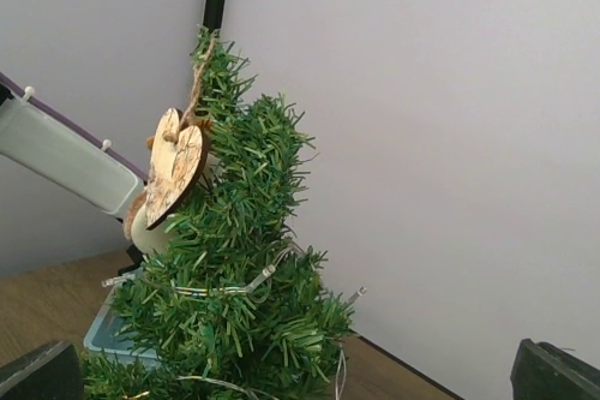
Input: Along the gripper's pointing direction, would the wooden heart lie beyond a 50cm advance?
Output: No.
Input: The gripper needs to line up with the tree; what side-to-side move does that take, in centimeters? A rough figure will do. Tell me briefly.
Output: 3cm left or so.
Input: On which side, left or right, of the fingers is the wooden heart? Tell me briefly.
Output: That's left.
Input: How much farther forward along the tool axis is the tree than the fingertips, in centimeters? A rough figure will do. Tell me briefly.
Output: About 13cm.
